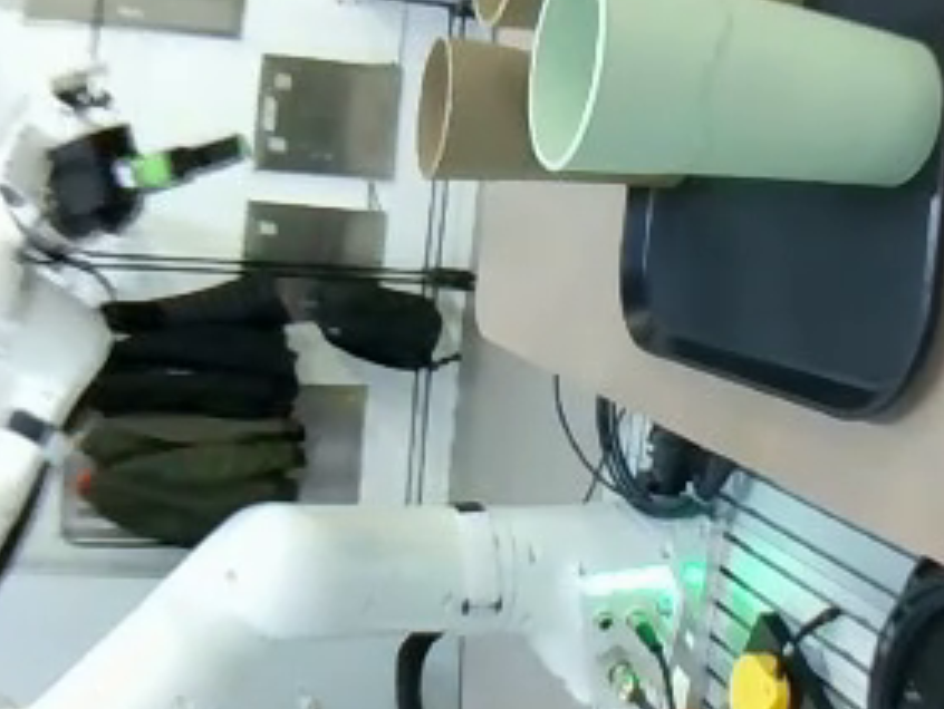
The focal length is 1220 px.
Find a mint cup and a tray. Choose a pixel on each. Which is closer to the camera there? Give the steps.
Mint cup: pixel (681, 75), depth ≈ 43.8 cm
Tray: pixel (778, 289), depth ≈ 62.4 cm
Compare the depths: 43.8 < 62.4
Answer: mint cup
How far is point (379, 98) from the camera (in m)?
4.305
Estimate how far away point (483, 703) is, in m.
4.328
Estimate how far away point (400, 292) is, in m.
4.210
